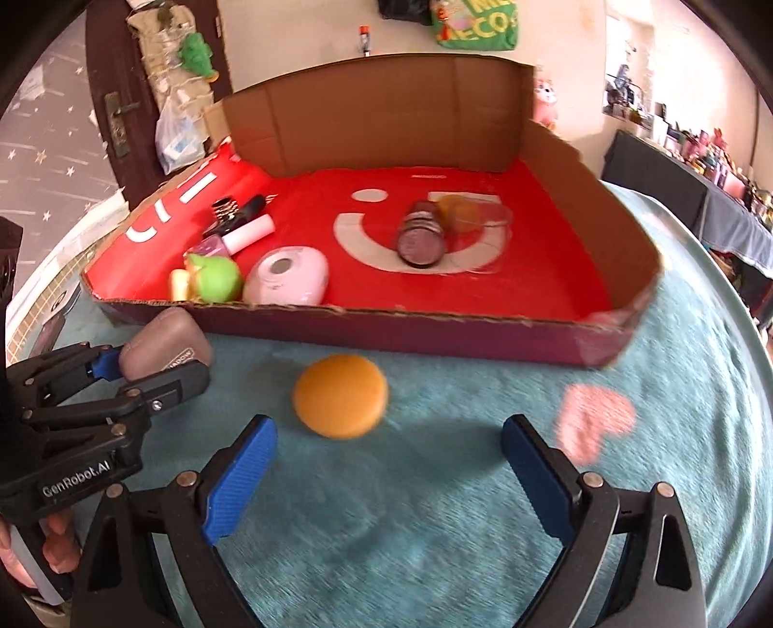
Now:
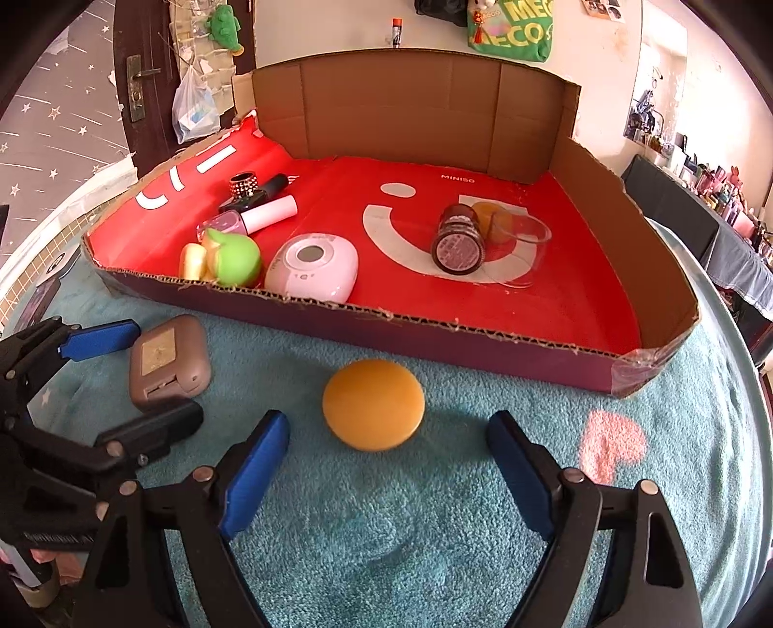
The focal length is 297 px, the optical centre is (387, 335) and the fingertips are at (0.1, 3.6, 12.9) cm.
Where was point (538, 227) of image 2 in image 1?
[504, 211]
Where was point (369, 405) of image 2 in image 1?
[335, 396]
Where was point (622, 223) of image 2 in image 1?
[583, 195]
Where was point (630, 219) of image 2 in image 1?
[590, 189]
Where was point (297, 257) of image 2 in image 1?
[269, 270]
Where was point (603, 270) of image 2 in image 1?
[570, 244]
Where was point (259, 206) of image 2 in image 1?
[239, 228]
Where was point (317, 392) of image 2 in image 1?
[294, 391]
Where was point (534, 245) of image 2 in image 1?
[502, 230]
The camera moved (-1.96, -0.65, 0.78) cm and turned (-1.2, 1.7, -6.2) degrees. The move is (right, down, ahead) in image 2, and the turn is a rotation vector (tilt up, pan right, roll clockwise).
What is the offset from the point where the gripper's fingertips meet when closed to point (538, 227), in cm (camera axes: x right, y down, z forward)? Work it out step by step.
Same point in image 1: (504, 211)
Lens distortion: too large to triangulate
Estimated depth ≈ 15.2 cm
Right of the camera ≈ 9.0 cm
Down from the camera ≈ -6.5 cm
From the fingertips = (right, down, depth) - fingertips = (9.0, -6.5, 15.2) - (0.1, 3.6, 12.9) = (8.9, -10.1, 2.3) cm
Would the fingertips close on that exact spot? no
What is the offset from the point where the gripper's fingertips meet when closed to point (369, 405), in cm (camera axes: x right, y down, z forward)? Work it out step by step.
Same point in image 1: (335, 396)
Lens distortion: small
With the camera's turn undone = (335, 396) rotated by (1.2, -1.7, 6.2) degrees = (320, 383)
Disparity in x = 320 - 369 = -49 px
Pixels from centre = 320 - 387 = -67 px
Depth = (focal length * move right - pixels from centre * move ahead) / disparity = (297 * (-1.96) - (-67) * 0.78) / (-49) = (-582.12 - (-52.26)) / (-49) = -529.86 / (-49) = 10.8 cm
Right of the camera = (x - centre x) * depth / focal length = (369 - 387) * 10.8 / 297 = -0.7 cm
Down from the camera = (y - centre y) * depth / focal length = (405 - 335) * 10.8 / 297 = 2.5 cm
From the fingertips = (right, down, depth) - fingertips = (-0.7, 2.5, 10.8) - (0.1, 3.6, 12.9) = (-0.8, -1.1, -2.1) cm
Would the fingertips close on that exact spot? maybe
